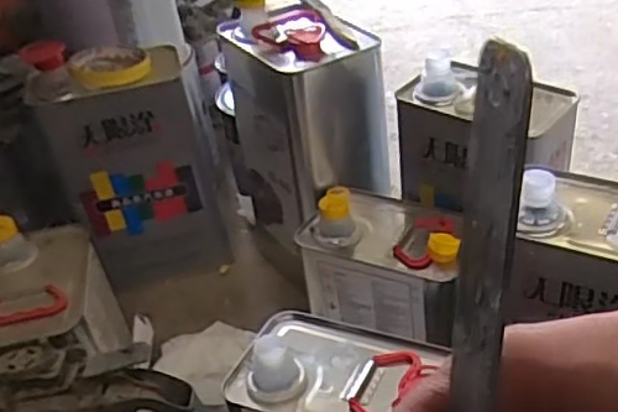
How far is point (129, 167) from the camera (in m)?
0.80
